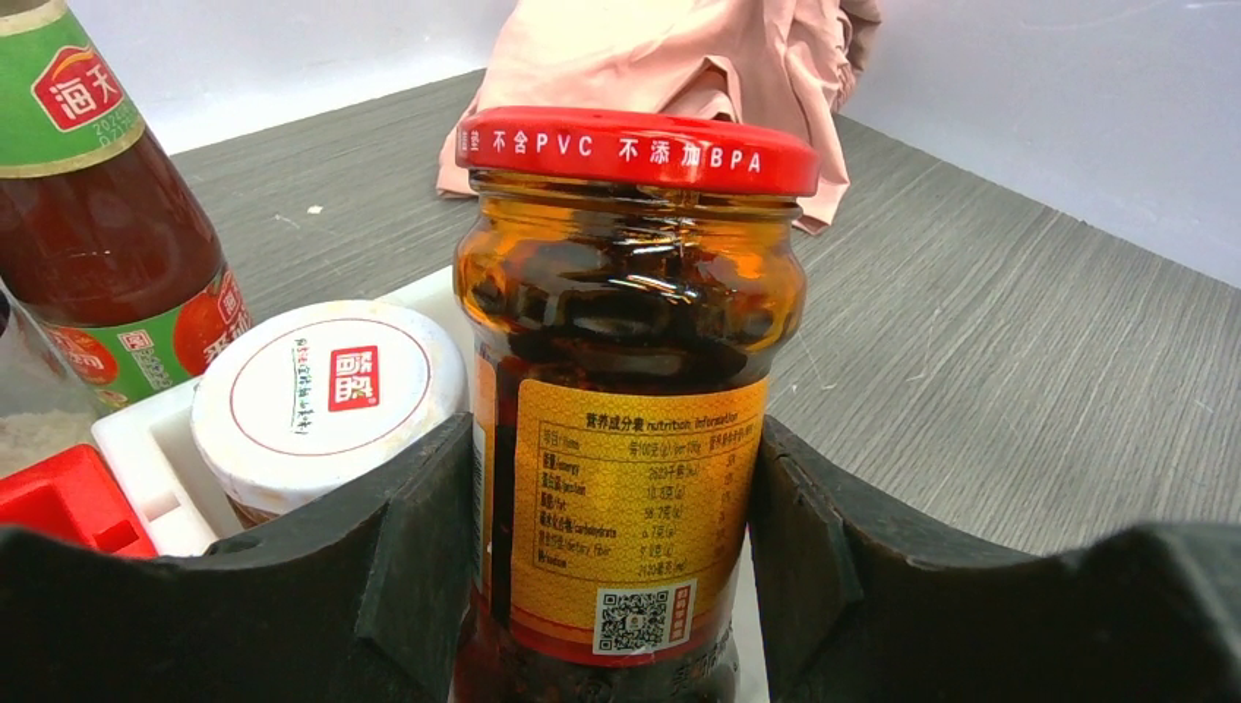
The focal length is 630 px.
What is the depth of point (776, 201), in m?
0.097
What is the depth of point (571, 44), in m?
0.410
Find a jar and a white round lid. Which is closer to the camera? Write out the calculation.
Jar: pixel (631, 279), depth ≈ 9.0 cm
White round lid: pixel (334, 384), depth ≈ 14.7 cm
Compare the depths: 9.0 < 14.7
Answer: jar
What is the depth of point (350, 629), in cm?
7.4
